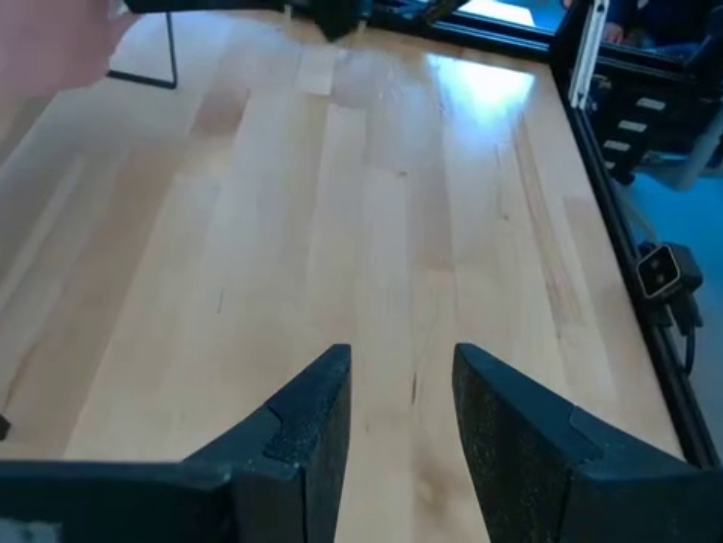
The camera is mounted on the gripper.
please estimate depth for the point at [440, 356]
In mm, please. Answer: around 418 mm
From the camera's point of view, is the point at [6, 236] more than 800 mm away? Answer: no
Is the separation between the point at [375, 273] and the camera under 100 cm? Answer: yes
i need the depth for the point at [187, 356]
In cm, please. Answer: around 37.3 cm
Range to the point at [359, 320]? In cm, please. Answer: around 42.2 cm
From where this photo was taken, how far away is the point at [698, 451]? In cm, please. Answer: around 40.9 cm
